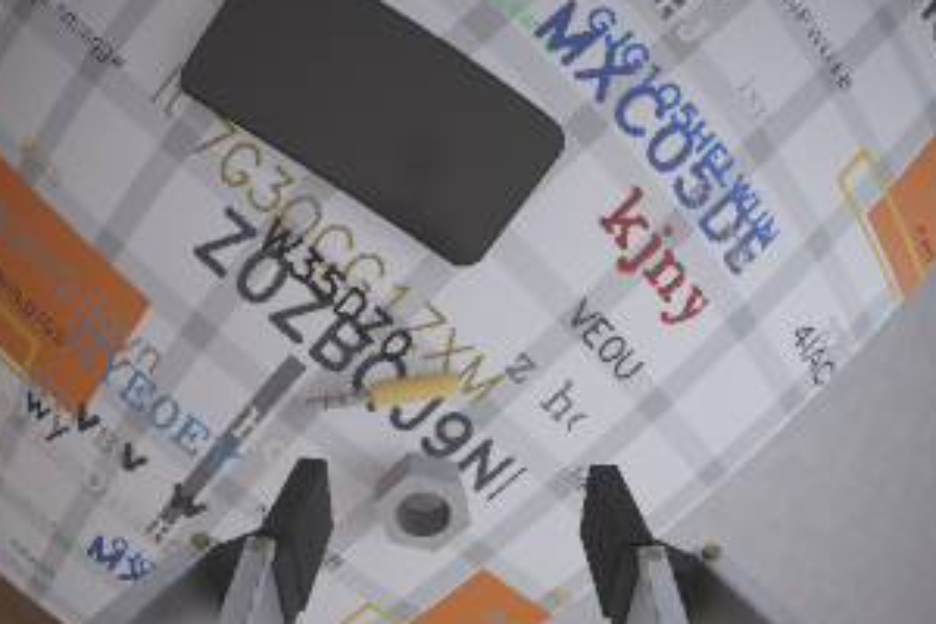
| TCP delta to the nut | 0.7 in to the left, then 2.4 in down, then 2.9 in forward |
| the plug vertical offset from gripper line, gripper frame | 0.3 in up |
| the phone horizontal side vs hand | left |
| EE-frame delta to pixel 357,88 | 1.5 in to the left, then 5.0 in up, then 2.6 in forward |
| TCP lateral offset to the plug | 1.1 in to the left |
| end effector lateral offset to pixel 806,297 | 6.7 in to the right |
